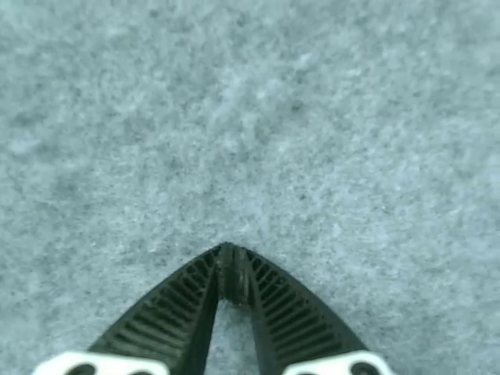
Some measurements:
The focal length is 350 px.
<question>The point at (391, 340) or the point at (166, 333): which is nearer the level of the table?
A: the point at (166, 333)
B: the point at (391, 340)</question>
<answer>B</answer>
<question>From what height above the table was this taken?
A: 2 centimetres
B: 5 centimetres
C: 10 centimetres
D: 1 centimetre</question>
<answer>C</answer>
